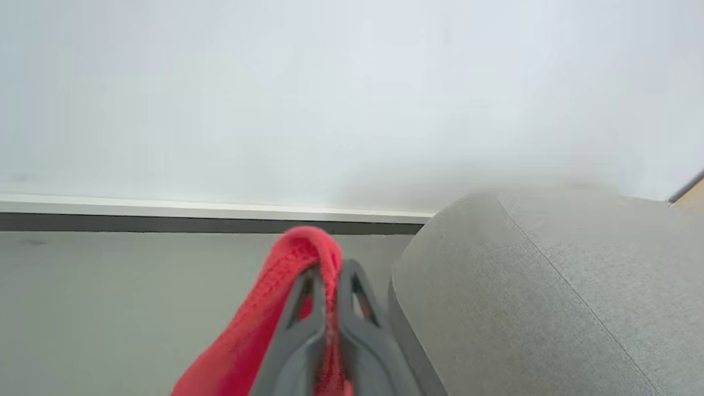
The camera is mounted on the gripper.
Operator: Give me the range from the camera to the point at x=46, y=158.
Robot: The distance from the camera to the point at x=46, y=158 is 0.48 metres.
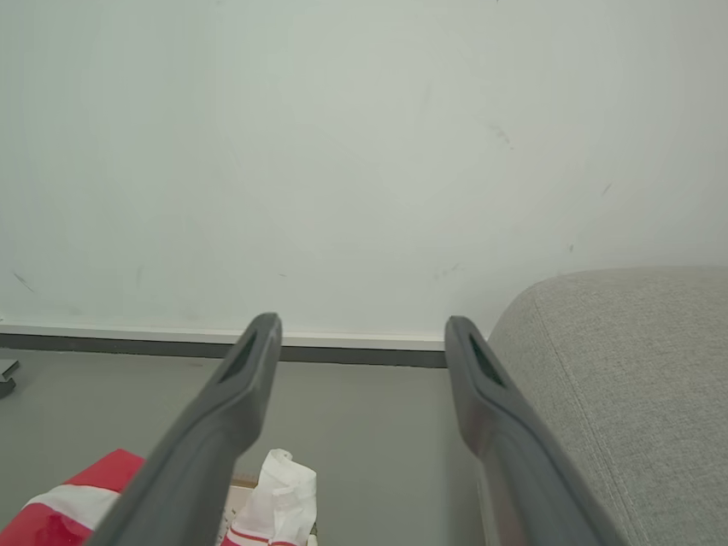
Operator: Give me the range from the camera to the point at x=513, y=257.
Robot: The distance from the camera to the point at x=513, y=257 is 0.68 metres.
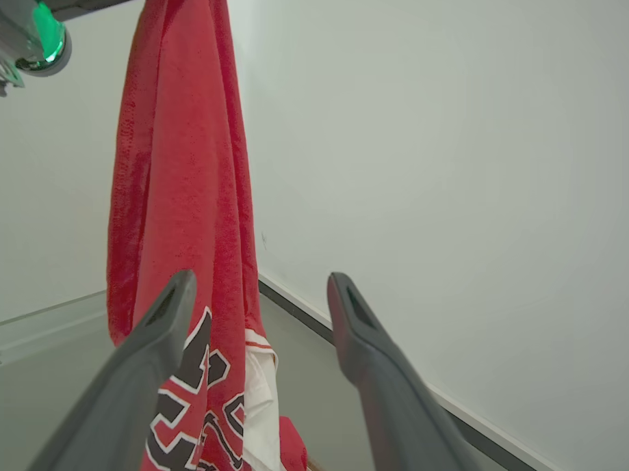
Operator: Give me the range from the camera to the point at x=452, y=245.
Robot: The distance from the camera to the point at x=452, y=245 is 0.66 metres.
